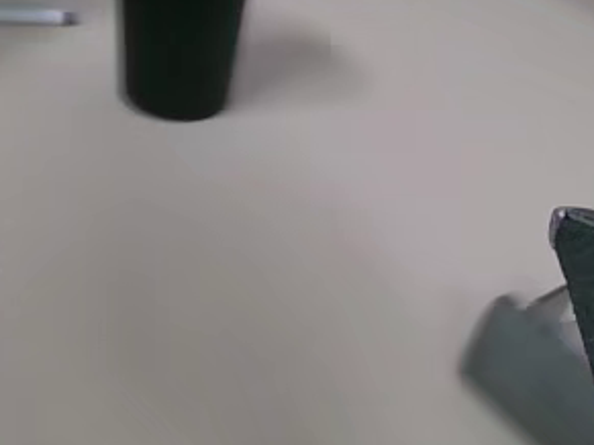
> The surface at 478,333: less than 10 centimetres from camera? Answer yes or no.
No.
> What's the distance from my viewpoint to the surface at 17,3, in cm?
49.1 centimetres.
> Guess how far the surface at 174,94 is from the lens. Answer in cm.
39.0 centimetres.
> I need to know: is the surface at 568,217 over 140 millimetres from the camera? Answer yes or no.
No.
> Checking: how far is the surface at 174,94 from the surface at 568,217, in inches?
12.1 inches.
